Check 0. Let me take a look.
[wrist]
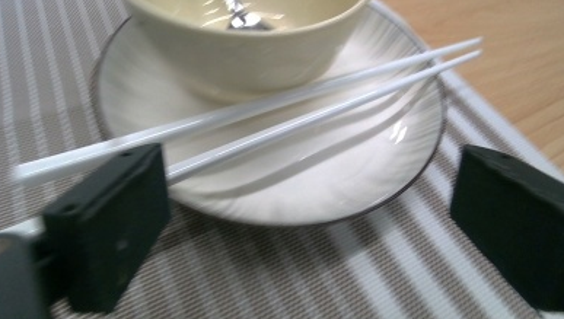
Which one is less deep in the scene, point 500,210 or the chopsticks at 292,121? point 500,210
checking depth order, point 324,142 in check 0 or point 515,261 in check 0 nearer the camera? point 515,261 in check 0
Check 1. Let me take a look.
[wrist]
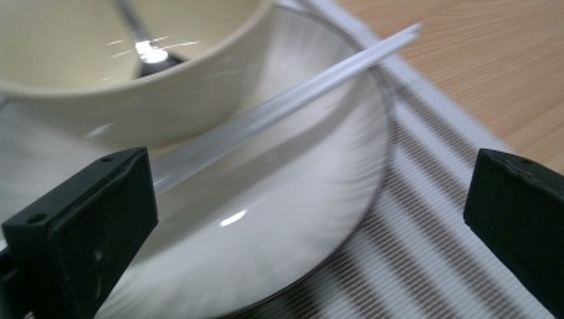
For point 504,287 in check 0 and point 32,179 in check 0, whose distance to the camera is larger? point 504,287 in check 0
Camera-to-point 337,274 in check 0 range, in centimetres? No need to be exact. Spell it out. fourteen centimetres
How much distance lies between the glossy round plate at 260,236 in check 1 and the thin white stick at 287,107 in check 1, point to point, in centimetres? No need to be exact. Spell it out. six centimetres
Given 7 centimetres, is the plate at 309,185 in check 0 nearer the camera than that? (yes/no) no
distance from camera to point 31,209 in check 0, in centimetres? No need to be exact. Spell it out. fifteen centimetres
